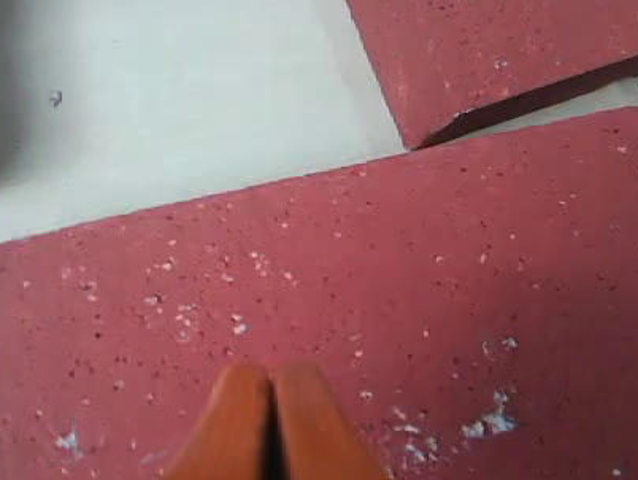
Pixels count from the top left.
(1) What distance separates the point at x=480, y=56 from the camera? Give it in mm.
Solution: 296 millimetres
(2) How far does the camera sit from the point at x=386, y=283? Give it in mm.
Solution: 253 millimetres
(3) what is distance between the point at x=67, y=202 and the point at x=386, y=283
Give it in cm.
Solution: 12.6 centimetres
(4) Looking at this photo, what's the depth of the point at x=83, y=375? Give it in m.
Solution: 0.227 metres
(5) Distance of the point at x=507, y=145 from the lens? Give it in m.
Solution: 0.276 metres
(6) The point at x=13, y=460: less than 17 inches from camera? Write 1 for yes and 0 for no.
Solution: 1
